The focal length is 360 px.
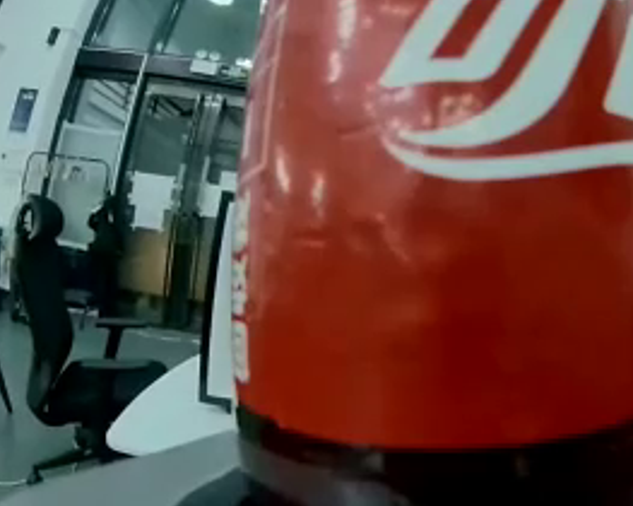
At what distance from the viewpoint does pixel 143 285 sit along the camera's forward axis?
159.93 inches

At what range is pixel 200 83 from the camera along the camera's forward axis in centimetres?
381.5

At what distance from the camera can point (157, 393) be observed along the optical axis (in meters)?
0.917

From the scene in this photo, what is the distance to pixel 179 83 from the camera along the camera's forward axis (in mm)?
3812

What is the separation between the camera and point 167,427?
74.7cm

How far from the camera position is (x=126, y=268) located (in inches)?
158.96

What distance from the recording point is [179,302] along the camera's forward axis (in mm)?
4029

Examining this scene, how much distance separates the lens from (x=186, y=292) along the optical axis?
4.016 meters

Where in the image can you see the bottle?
(465, 184)
